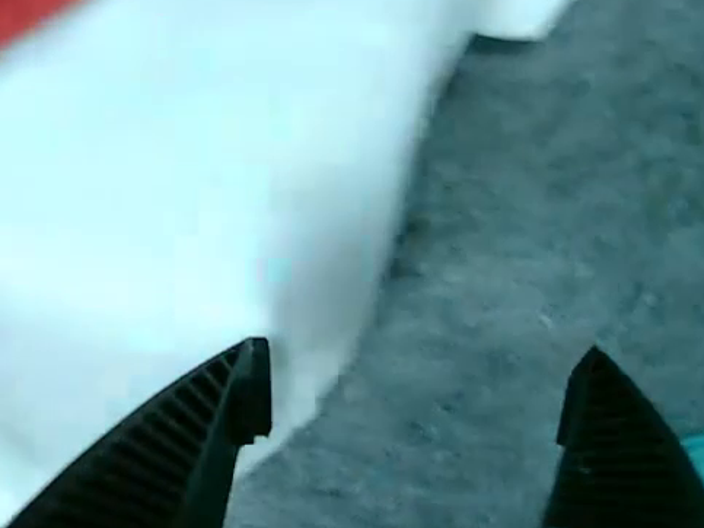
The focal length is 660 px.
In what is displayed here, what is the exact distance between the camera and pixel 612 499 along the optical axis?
8.9 centimetres

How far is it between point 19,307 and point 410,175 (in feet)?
0.350

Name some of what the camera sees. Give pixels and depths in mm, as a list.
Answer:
- white shirt (110,200): 157 mm

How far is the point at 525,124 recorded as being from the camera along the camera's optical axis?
0.530ft

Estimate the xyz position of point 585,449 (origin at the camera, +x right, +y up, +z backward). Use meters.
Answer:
(0.033, -0.026, -0.098)

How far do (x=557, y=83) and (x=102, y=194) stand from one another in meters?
0.110

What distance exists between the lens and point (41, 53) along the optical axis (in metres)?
0.139

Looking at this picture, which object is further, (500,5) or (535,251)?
(535,251)

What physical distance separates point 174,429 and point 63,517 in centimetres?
2.2

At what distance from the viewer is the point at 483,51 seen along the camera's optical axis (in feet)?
0.501

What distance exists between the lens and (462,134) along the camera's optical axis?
162 mm

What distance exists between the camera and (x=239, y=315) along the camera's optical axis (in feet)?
0.574

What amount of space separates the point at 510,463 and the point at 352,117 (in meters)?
0.126

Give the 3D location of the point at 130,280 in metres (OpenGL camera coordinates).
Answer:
(-0.057, -0.004, -0.168)

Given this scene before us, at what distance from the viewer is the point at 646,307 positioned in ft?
0.629

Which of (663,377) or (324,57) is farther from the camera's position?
(663,377)

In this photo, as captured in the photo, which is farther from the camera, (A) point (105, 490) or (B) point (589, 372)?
(B) point (589, 372)

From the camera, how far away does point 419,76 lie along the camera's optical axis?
5.89 inches
